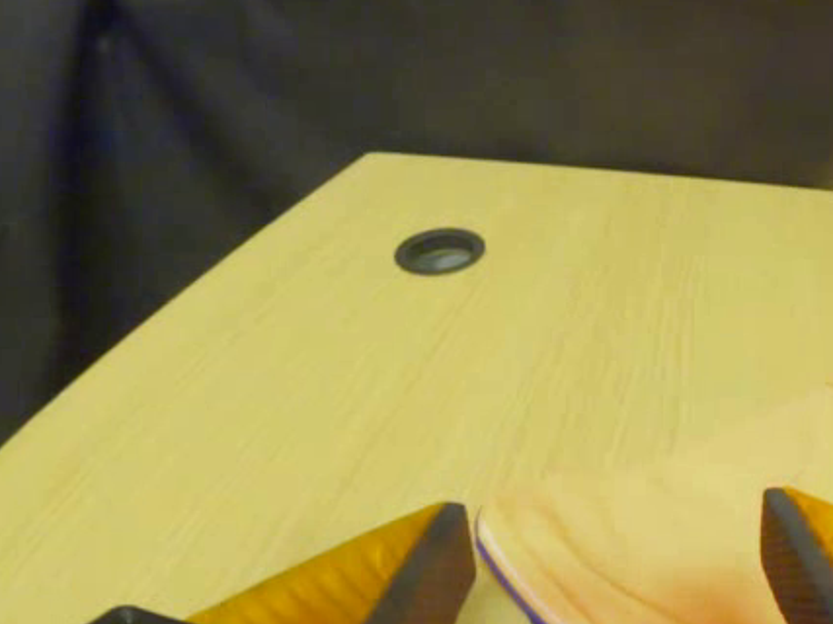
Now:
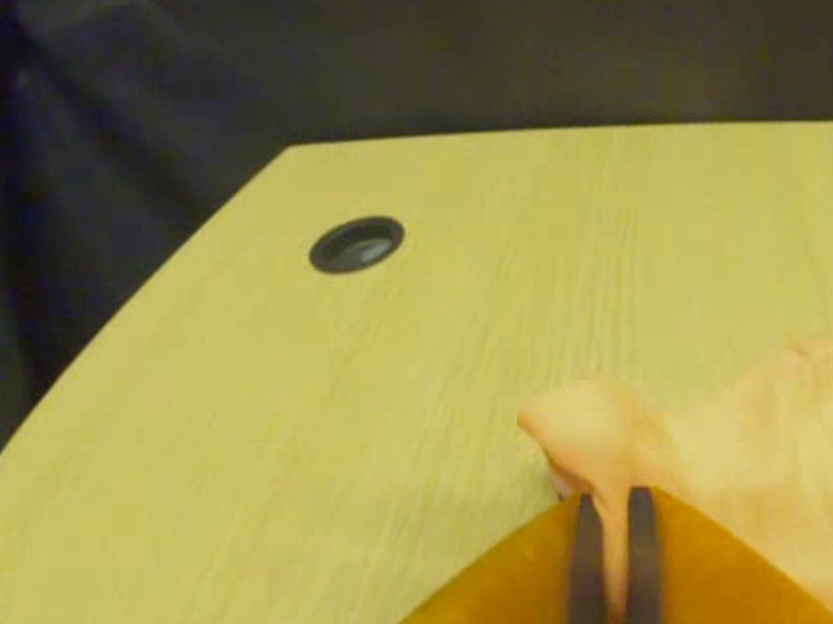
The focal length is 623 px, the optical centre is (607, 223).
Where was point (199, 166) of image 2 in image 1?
[278, 159]
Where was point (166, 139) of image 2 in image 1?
[247, 129]
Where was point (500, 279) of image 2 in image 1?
[572, 300]
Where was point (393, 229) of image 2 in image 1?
[472, 241]
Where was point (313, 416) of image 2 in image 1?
[391, 399]
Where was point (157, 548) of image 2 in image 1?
[218, 504]
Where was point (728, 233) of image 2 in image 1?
[779, 282]
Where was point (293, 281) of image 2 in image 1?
[371, 278]
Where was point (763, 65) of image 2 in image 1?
[823, 135]
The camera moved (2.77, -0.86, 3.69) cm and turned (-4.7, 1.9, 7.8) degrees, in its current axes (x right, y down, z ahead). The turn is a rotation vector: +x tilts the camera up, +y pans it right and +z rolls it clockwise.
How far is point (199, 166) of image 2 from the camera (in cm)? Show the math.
In image 1: (278, 159)
Lens distortion: too large to triangulate
Depth: about 54.4 cm
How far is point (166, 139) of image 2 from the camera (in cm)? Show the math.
In image 1: (247, 129)
Lens distortion: too large to triangulate
Depth: about 53.0 cm
